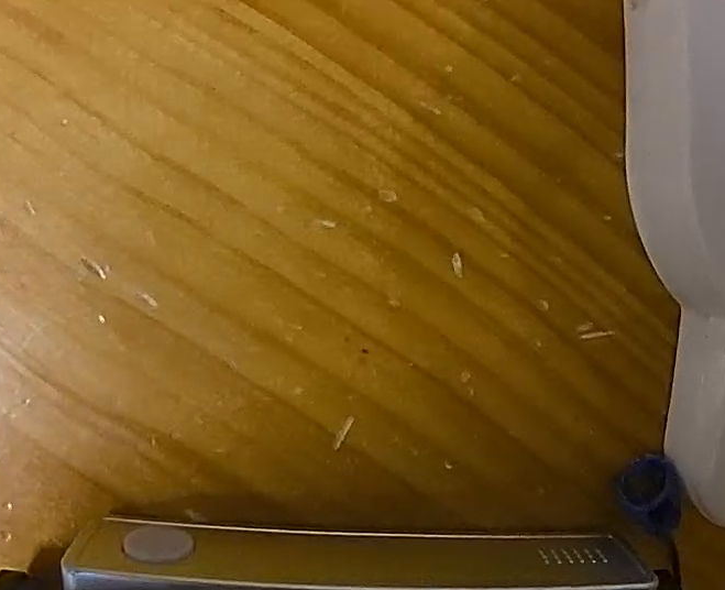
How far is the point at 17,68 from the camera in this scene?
0.078 m

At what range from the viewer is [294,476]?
89mm

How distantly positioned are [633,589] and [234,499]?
2.21 inches

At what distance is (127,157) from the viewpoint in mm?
82

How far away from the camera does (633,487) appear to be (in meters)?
0.095

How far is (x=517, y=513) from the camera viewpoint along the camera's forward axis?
3.70 inches

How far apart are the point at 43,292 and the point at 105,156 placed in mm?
19

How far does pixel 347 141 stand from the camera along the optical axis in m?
0.085

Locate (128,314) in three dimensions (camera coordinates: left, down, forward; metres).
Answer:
(0.030, 0.002, 0.084)

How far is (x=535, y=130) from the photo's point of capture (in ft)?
0.289

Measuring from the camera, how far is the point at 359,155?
0.280 feet

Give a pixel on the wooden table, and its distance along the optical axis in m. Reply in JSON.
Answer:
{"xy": [106, 89], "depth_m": 0.080}

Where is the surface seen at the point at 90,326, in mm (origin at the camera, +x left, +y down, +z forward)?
(35, 3, 83)

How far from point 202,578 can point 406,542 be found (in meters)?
0.029

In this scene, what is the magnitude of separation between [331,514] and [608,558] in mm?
40
